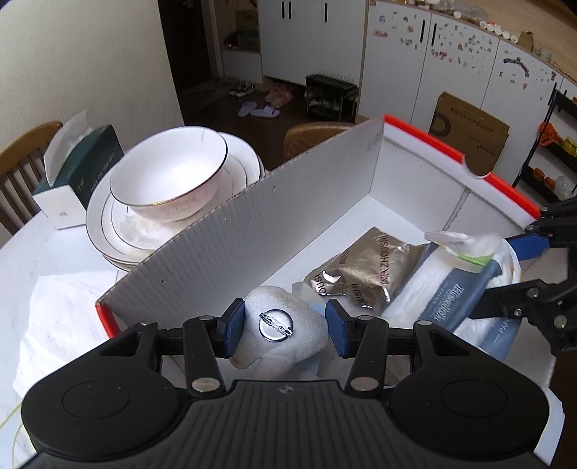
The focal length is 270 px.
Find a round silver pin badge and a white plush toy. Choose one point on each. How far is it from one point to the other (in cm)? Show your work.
Round silver pin badge: pixel (275, 324), depth ≈ 13.3 cm
White plush toy: pixel (273, 359), depth ≈ 12.7 cm
Offset across the image ≈ 1.7 cm
Depth offset = 13.3 - 12.7 = 0.6 cm
Straight-line distance = √(offset across the image² + depth offset²) = √(1.7² + 0.6²) = 1.8 cm
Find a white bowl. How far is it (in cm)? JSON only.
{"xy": [169, 176], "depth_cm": 25.0}
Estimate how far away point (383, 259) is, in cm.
20.3
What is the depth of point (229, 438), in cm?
4.2
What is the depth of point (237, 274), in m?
0.204
